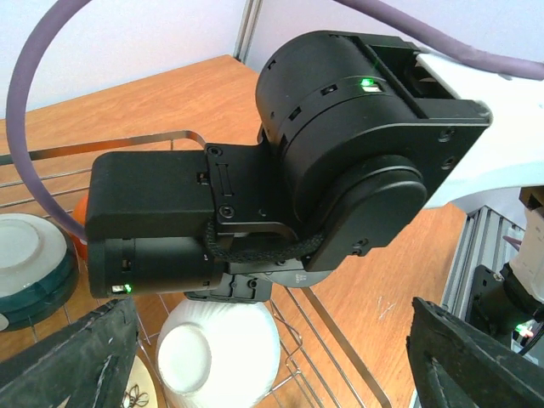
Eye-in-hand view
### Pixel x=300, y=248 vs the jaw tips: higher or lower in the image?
In the image, pixel x=300, y=248 appears higher than the jaw tips.

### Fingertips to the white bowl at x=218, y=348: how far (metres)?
Roughly 0.195 metres.

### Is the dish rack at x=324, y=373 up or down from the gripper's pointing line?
For pointing at the dish rack at x=324, y=373, the required vertical shift in the tool frame is down.

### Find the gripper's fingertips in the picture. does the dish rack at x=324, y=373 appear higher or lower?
The dish rack at x=324, y=373 is lower in the picture.

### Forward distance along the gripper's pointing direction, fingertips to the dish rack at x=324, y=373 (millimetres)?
About 201 millimetres, forward only.

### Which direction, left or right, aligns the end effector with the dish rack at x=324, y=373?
The dish rack at x=324, y=373? right.

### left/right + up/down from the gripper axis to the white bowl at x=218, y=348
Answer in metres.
Go 0.044 metres to the left and 0.151 metres down.

